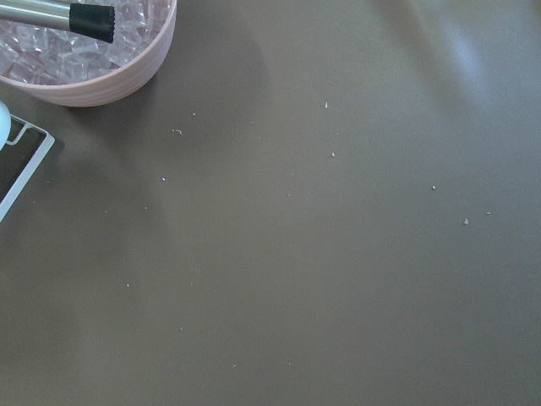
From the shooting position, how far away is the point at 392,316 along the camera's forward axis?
38.6 centimetres

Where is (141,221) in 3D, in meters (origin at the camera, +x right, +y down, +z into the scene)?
(-0.129, 0.016, 0.394)

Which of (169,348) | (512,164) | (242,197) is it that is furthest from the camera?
(512,164)

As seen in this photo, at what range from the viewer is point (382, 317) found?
0.386 metres

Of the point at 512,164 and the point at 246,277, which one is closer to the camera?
the point at 246,277

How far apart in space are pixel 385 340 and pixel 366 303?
3.8 centimetres

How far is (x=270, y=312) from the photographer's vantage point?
0.380 m

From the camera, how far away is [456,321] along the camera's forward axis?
0.389 m

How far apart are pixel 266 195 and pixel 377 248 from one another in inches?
4.95

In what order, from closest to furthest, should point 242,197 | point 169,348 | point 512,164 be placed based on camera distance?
point 169,348
point 242,197
point 512,164

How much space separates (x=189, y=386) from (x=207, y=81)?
1.028 feet

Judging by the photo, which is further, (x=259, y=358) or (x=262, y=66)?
(x=262, y=66)

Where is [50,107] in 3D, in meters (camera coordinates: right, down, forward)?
(-0.235, -0.104, 0.418)

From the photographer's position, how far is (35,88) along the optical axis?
0.327 metres

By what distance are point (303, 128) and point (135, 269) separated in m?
0.228

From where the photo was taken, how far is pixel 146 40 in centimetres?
39.4

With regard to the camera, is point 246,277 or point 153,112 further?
point 153,112

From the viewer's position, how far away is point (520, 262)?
409 millimetres

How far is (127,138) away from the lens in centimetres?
41.5

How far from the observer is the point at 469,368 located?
379mm

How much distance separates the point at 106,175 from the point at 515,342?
444 mm

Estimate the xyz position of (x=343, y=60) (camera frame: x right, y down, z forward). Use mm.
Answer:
(85, -169, 458)
